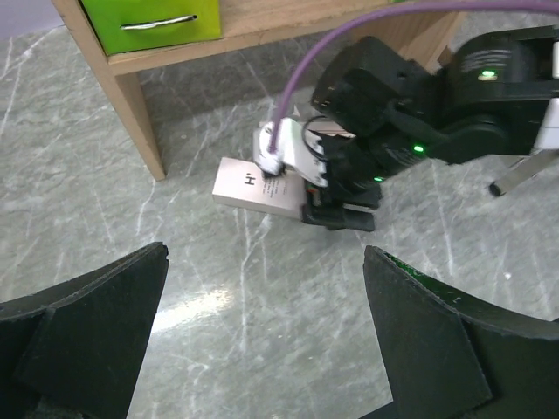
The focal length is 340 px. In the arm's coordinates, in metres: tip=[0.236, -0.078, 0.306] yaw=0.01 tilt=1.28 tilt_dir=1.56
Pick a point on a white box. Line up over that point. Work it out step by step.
White box: pixel (241, 187)
Spot straight below the gripper: (255, 317)
Error right in the image ≈ -0.025 m
Error up in the image ≈ 0.161 m
Image right, in the arm's axes = (cos(yaw), sin(yaw)) = (cos(0.01), sin(0.01)) = (1.000, 0.010)
Image up, in the arm's axes = (-sin(yaw), cos(yaw)) = (-0.010, 1.000)
Move = error right × image right + error up × image up = -0.025 × (1.000, 0.010) + 0.161 × (-0.010, 1.000) = (-0.027, 0.161) m
New position = tip + move = (0.236, -0.078) + (-0.027, 0.161) = (0.209, 0.083) m
Length of the move = √((-0.027)² + 0.161²) = 0.163 m
Lined up to begin with (within 0.02 m)? 0.163 ≥ 0.02, so no
